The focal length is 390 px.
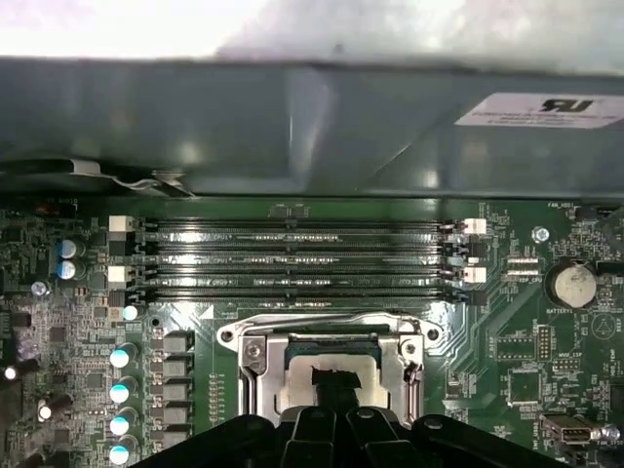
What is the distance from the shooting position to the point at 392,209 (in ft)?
0.59

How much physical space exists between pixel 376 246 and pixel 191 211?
86mm

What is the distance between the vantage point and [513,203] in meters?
0.18

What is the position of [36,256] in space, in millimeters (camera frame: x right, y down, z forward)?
(-124, 8, 173)

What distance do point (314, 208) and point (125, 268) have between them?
0.08 meters

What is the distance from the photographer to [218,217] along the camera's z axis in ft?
0.58

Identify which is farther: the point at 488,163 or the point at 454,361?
the point at 454,361

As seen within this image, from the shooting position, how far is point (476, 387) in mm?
183

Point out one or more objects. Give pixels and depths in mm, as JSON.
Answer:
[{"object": "case wall", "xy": [292, 127], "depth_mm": 86}, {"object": "cpu", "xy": [297, 385], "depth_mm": 170}]

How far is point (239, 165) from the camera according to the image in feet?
0.41

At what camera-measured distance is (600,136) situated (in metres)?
0.09

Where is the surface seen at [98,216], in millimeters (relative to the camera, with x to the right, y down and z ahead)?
(-96, -10, 174)

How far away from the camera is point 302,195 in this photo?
17.8cm

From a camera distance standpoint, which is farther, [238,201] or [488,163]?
[238,201]

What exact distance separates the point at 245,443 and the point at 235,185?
10.0 centimetres

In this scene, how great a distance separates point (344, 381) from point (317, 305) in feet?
0.12

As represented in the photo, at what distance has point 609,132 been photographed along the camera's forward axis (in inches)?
3.21

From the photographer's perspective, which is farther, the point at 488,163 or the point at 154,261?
the point at 154,261
